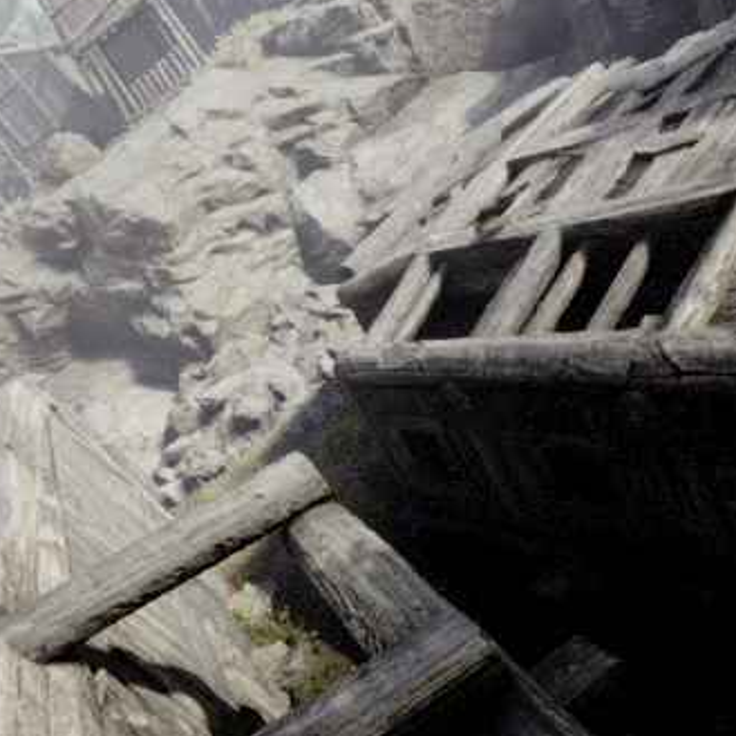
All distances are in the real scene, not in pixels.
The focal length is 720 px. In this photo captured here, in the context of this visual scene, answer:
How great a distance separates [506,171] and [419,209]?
6.97 ft

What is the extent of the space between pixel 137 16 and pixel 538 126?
2253 centimetres

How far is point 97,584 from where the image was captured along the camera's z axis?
441cm

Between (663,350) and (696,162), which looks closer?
(663,350)

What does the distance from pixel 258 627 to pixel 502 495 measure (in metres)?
4.77

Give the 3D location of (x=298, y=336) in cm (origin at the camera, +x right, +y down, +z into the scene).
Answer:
(-182, -66, 1834)

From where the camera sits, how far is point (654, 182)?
881 centimetres

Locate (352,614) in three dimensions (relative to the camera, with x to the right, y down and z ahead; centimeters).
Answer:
(-10, 145, 403)

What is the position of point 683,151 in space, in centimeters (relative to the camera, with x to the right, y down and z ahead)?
(341, -226, 897)

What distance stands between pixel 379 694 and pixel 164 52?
1141 inches

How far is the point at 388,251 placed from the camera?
13.1m

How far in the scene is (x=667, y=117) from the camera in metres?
9.87

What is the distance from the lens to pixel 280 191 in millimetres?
21052

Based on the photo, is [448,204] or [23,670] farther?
[448,204]

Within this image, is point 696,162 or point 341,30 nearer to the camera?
point 696,162

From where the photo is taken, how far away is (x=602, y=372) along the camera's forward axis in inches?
265

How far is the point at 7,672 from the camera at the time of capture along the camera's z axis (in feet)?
13.0

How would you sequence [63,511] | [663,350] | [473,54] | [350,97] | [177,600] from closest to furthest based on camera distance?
[663,350], [63,511], [177,600], [350,97], [473,54]

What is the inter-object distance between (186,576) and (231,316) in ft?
49.8

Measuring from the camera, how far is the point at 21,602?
4.91 m

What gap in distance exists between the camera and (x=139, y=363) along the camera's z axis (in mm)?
21142

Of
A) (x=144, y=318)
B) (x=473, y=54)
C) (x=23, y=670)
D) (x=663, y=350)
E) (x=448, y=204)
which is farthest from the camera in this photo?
(x=473, y=54)

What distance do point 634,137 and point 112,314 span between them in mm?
15396
